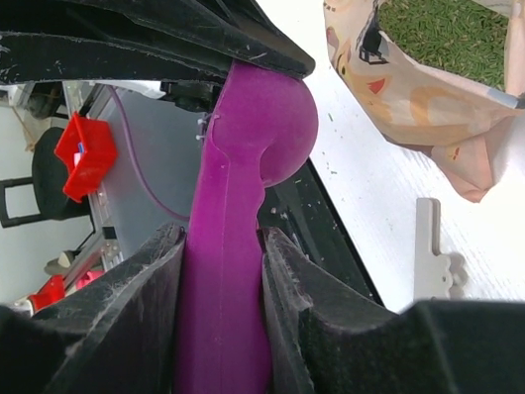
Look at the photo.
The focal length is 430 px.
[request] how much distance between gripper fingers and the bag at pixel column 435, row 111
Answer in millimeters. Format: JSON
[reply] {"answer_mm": 235}
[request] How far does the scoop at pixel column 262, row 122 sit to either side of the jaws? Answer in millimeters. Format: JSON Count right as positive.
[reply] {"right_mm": 15}
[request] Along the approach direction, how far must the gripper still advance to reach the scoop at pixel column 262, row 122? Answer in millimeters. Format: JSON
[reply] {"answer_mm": 40}
